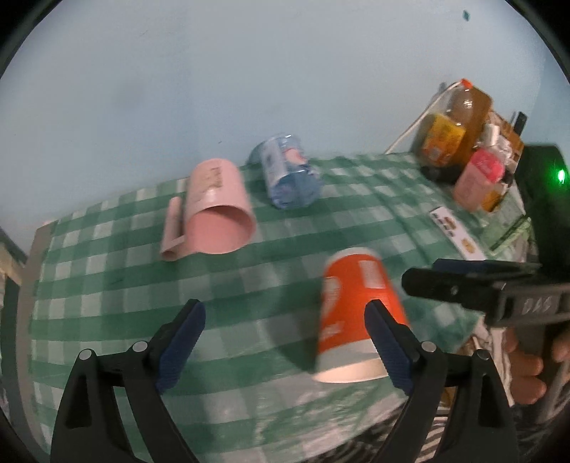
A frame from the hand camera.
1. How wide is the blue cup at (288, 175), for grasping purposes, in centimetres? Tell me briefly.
Maybe 6.2 centimetres.
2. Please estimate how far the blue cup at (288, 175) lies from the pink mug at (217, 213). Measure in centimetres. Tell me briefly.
~10.1 centimetres
